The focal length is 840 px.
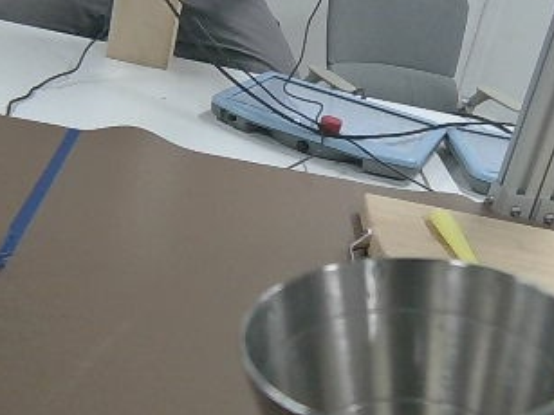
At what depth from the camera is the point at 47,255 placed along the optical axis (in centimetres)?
51.6

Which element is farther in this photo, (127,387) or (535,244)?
(535,244)

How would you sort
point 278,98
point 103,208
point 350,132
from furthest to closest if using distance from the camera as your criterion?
point 278,98, point 350,132, point 103,208

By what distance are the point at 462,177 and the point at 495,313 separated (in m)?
1.026

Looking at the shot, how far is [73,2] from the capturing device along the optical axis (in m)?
1.480

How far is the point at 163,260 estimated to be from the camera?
53.9 centimetres

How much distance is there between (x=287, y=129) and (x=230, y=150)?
3.41 inches

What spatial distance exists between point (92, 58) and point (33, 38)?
106 millimetres

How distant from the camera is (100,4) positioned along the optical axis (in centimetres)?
151.6

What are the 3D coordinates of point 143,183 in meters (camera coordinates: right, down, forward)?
(-0.100, -0.019, 0.641)

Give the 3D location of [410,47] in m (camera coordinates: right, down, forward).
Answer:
(0.360, -0.432, 2.231)

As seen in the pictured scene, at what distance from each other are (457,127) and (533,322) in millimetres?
1151

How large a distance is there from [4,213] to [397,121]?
0.756 meters

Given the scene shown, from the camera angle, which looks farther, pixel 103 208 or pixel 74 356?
pixel 103 208

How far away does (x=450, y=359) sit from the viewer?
0.143 meters

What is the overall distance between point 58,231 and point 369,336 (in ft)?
1.410

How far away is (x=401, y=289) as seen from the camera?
14.3cm

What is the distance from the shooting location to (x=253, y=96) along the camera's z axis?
1.101 metres

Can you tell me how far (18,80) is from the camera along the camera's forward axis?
1115mm

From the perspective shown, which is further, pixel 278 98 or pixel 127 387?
pixel 278 98

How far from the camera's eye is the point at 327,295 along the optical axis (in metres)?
0.139

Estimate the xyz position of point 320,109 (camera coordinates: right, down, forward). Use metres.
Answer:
(0.061, -0.139, 1.175)

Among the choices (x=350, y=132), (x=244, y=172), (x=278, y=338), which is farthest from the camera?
(x=350, y=132)
